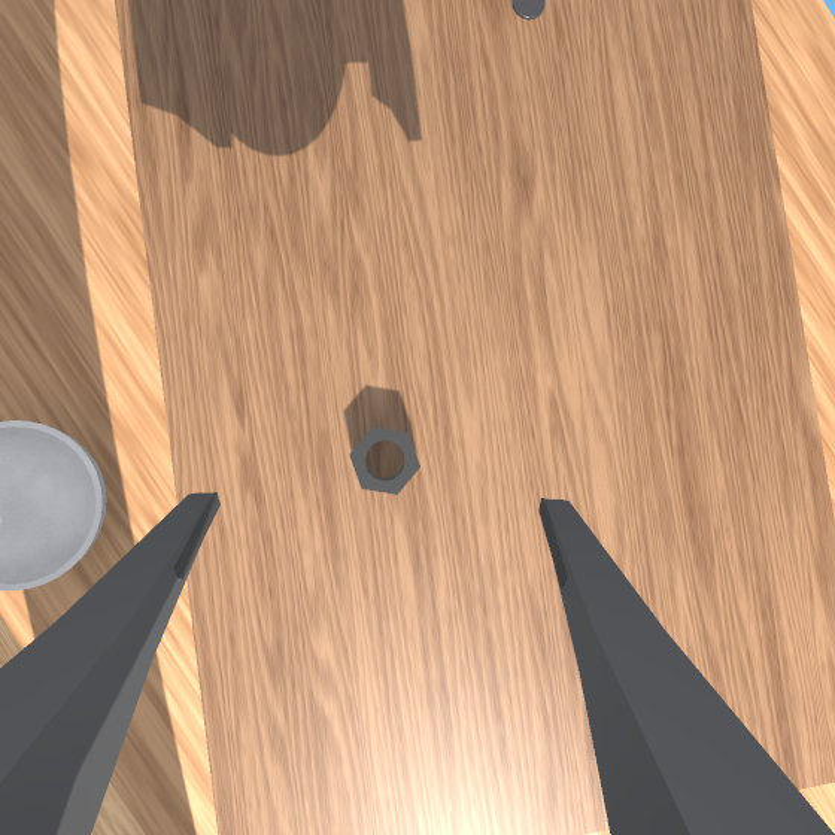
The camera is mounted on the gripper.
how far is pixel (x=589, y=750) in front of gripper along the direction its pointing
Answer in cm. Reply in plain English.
It's 1.7 cm.
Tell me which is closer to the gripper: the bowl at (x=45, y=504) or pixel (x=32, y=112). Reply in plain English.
That would be the bowl at (x=45, y=504).
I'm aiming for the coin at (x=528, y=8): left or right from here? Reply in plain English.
Confirmed: right.
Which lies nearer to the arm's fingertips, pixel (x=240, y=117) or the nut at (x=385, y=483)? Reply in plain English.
It's the nut at (x=385, y=483).
